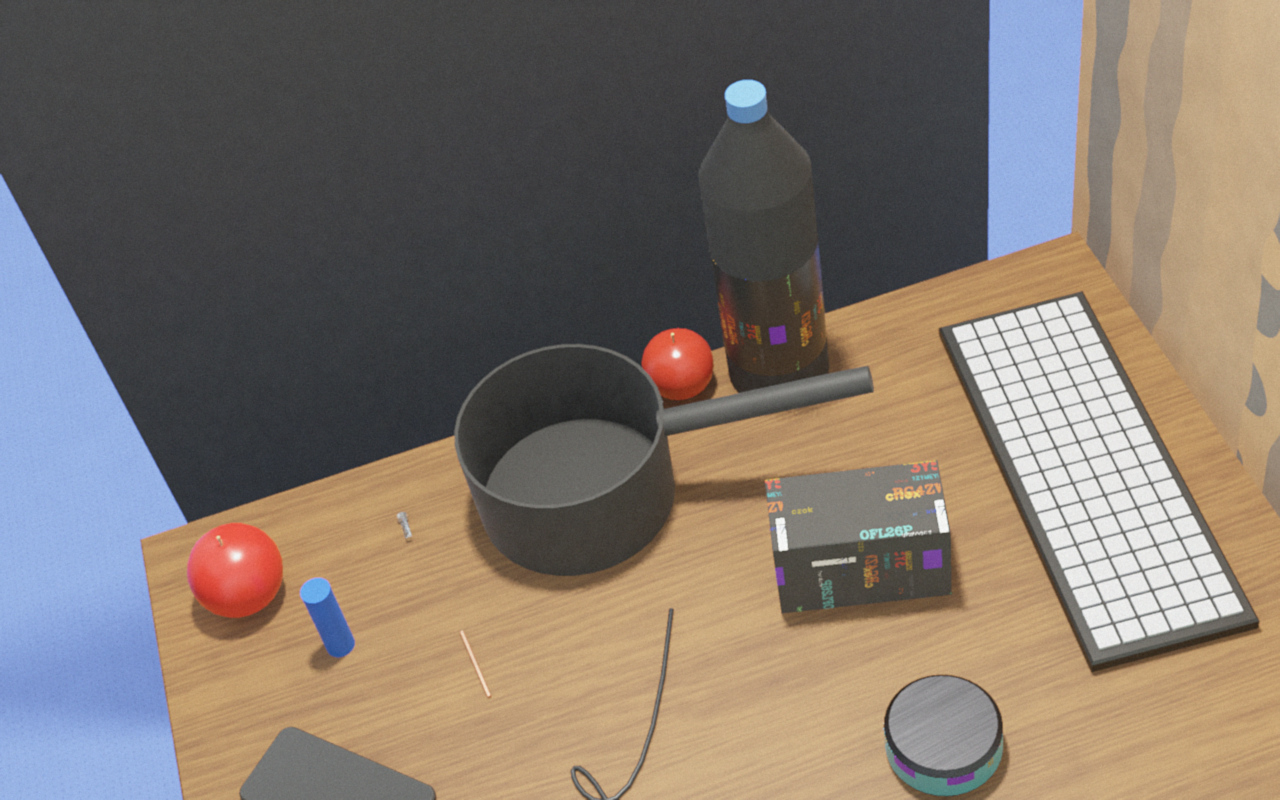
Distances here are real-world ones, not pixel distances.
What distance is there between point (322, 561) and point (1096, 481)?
2.086ft

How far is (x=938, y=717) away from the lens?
52.86 inches

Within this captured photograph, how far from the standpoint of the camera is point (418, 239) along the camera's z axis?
1.767m

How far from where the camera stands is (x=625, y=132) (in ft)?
5.742

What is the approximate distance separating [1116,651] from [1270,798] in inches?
5.87

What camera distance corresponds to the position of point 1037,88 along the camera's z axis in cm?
283.8

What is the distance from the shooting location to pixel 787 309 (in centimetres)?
151.0

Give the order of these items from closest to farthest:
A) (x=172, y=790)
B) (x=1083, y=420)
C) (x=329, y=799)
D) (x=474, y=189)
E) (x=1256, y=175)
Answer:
(x=1256, y=175) → (x=329, y=799) → (x=1083, y=420) → (x=474, y=189) → (x=172, y=790)

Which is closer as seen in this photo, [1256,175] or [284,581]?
[1256,175]

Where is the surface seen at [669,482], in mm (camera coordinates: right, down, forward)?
(24, 67, 1524)

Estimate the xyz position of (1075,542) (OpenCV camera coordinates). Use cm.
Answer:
(33.8, 11.1, 144.9)

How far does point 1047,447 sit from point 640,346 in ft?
1.870

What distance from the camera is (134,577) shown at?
8.073 ft

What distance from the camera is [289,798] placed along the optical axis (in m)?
1.404

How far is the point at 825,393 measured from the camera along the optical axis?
1.451m

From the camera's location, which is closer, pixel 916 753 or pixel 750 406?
pixel 916 753

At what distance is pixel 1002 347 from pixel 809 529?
11.47 inches
